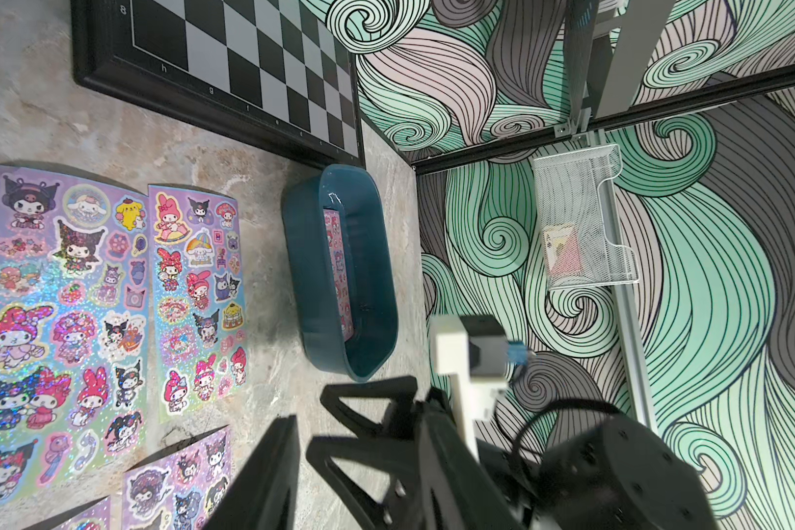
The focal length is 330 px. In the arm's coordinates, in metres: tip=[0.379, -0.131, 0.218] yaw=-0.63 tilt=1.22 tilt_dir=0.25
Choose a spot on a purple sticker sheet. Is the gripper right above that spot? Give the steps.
Purple sticker sheet: pixel (172, 491)
Going straight down, the gripper lands at: (54, 397)
Gap right in the picture ≈ 0.088 m
Gap up in the picture ≈ -0.067 m
Picture right, in the arm's axes = (cos(yaw), sin(yaw)) = (cos(-0.63), sin(-0.63)) = (0.808, -0.589)
Picture up, in the arm's axes = (-sin(yaw), cos(yaw)) = (0.589, 0.808)
Move = gap right × picture right + gap up × picture up = 0.088 × (0.808, -0.589) + (-0.067) × (0.589, 0.808) = (0.032, -0.106) m
Goal = tip + move = (0.379, -0.131) + (0.032, -0.106) = (0.411, -0.237) m
Distance to move = √(0.032² + (-0.106)²) = 0.111 m
Lined up (within 0.02 m)? 0.111 ≥ 0.02, so no
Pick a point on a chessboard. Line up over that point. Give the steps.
Chessboard: pixel (198, 40)
Going straight down, the gripper lands at: (54, 397)
Gap right in the picture ≈ 0.017 m
Gap up in the picture ≈ 0.251 m
Picture right, in the arm's axes = (cos(yaw), sin(yaw)) = (cos(-0.63), sin(-0.63)) = (0.808, -0.589)
Picture up, in the arm's axes = (-sin(yaw), cos(yaw)) = (0.589, 0.808)
Move = gap right × picture right + gap up × picture up = 0.017 × (0.808, -0.589) + 0.251 × (0.589, 0.808) = (0.162, 0.193) m
Goal = tip + move = (0.379, -0.131) + (0.162, 0.193) = (0.541, 0.062) m
Distance to move = √(0.162² + 0.193²) = 0.252 m
Lined up before the move (within 0.02 m)? 0.252 ≥ 0.02, so no
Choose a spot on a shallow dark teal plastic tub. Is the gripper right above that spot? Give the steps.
Shallow dark teal plastic tub: pixel (342, 191)
Going straight down, the gripper lands at: (54, 397)
Gap right in the picture ≈ 0.269 m
Gap up in the picture ≈ 0.241 m
Picture right, in the arm's axes = (cos(yaw), sin(yaw)) = (cos(-0.63), sin(-0.63)) = (0.808, -0.589)
Picture up, in the arm's axes = (-sin(yaw), cos(yaw)) = (0.589, 0.808)
Move = gap right × picture right + gap up × picture up = 0.269 × (0.808, -0.589) + 0.241 × (0.589, 0.808) = (0.359, 0.036) m
Goal = tip + move = (0.379, -0.131) + (0.359, 0.036) = (0.738, -0.095) m
Distance to move = √(0.359² + 0.036²) = 0.361 m
Lined up (within 0.02 m)? 0.361 ≥ 0.02, so no
